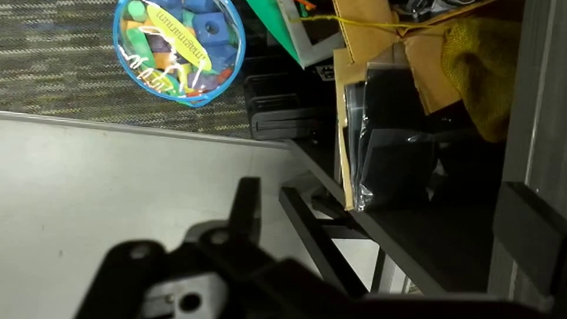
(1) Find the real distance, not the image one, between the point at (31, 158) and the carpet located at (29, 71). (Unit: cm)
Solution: 27.7cm
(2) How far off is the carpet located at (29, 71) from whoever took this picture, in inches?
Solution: 53.0in
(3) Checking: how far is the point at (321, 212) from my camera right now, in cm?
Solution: 136.3cm
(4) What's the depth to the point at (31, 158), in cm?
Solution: 142.7cm
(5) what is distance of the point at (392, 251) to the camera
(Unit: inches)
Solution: 20.9in
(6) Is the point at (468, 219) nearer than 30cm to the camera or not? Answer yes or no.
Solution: no
